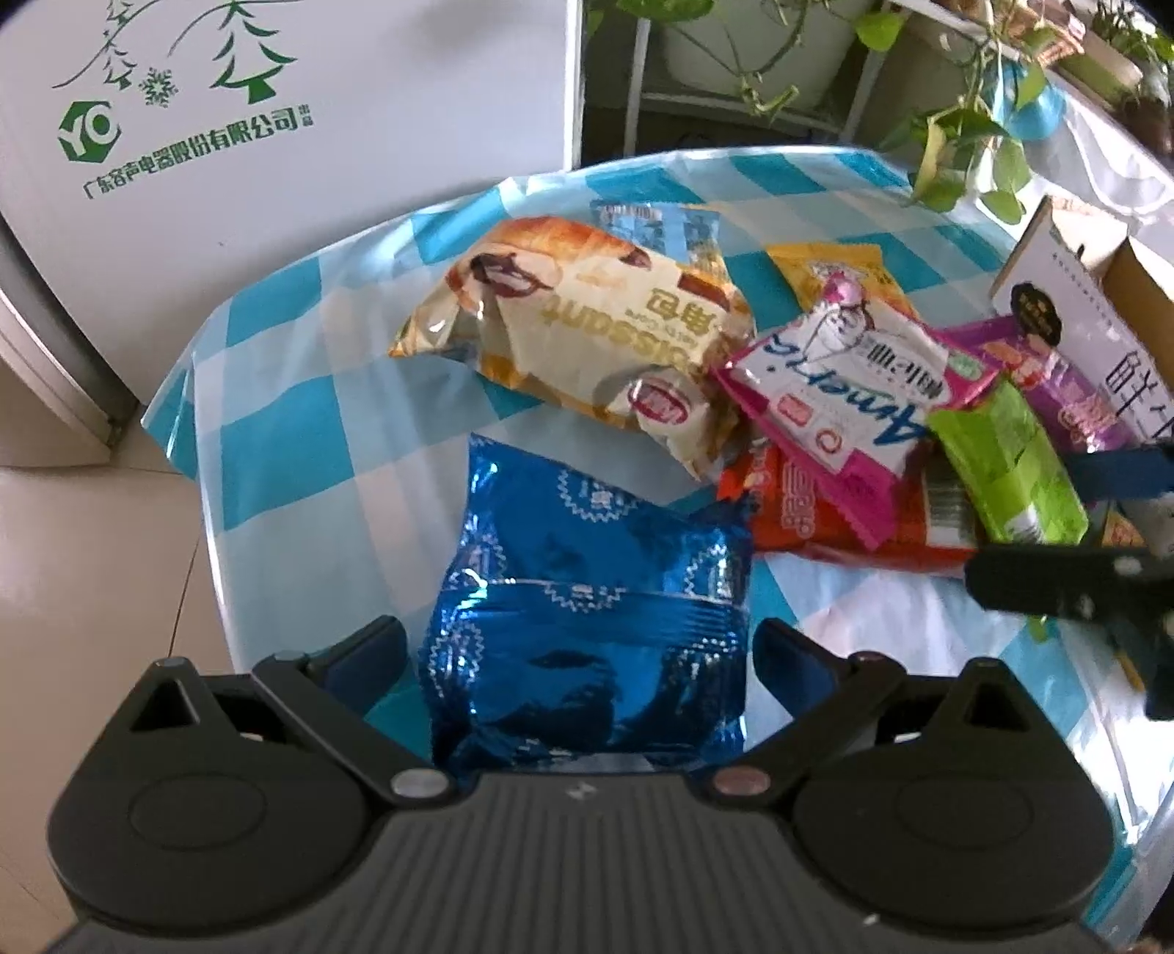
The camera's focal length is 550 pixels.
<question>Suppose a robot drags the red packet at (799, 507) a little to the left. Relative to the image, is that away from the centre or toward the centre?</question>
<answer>toward the centre</answer>
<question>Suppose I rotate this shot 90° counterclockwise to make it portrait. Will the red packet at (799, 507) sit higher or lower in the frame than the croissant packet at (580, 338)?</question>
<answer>higher</answer>
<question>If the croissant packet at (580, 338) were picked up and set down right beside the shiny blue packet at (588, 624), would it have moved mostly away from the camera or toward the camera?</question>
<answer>toward the camera</answer>
